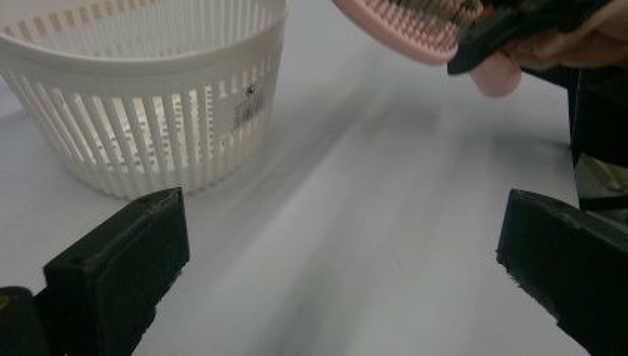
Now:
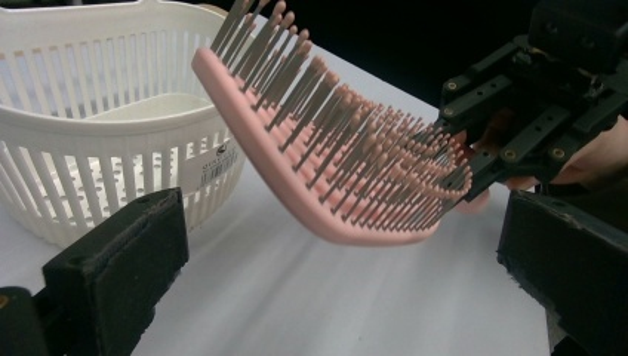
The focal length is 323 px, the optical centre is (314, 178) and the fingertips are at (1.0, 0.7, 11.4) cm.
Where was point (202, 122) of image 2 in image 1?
[231, 58]
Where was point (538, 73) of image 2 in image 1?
out of view
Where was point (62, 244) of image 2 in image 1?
[118, 194]
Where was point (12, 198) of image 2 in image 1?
[69, 147]
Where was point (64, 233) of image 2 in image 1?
[118, 181]
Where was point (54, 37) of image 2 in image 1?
out of view
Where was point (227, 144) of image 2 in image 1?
[255, 84]
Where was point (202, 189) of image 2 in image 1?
[235, 132]
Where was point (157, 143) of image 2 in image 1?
[193, 81]
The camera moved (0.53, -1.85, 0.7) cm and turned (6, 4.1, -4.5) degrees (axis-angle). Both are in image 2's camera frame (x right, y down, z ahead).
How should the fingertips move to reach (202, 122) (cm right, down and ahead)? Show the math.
Same point in image 1: (231, 58)
Lens distortion: small
Corrected for the turn = (231, 58) rotated by (-6, -4.1, 4.5) degrees = (217, 86)
Parallax in y = 86 - 122 = -36 px
Pixels from centre = 86 - 178 = -92 px
Depth = (focal length · move down - pixels from centre · move ahead) / parallax = (323 · (-1.85) - (-92) · 0.7) / (-36) = (-597.55 - (-64.4)) / (-36) = -533.15 / (-36) = 14.8 cm
Right of the camera = (x - centre x) · depth / focal length = (202 - 314) · 14.8 / 323 = -5.1 cm
Down from the camera = (y - centre y) · depth / focal length = (122 - 178) · 14.8 / 323 = -2.6 cm
Offset = (right, down, depth) - fingertips = (-5.1, -2.6, 14.8) - (1.0, 0.7, 11.4) = (-6.1, -3.3, 3.4) cm
Between the fingers? no
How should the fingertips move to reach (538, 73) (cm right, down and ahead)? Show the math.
Same point in image 1: out of view, so can't triangulate
Estimated depth ≈ 18.3 cm
Right of the camera ≈ 12.9 cm
Down from the camera ≈ -6.0 cm
Offset = (right, down, depth) - fingertips = (12.9, -6.0, 18.3) - (1.0, 0.7, 11.4) = (11.9, -6.7, 6.9) cm
Between the fingers? no
